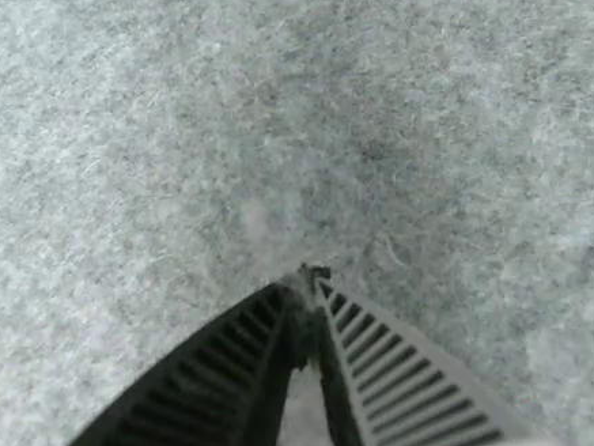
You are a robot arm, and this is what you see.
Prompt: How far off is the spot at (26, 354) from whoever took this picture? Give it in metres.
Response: ~0.174 m

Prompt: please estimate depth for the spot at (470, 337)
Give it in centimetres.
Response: ~14.0 cm

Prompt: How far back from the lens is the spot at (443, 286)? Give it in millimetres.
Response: ~144 mm

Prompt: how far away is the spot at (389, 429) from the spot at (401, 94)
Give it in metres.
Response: ~0.096 m

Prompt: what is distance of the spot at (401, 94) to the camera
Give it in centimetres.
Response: ~15.8 cm

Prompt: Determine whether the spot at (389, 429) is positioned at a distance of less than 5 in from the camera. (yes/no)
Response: yes

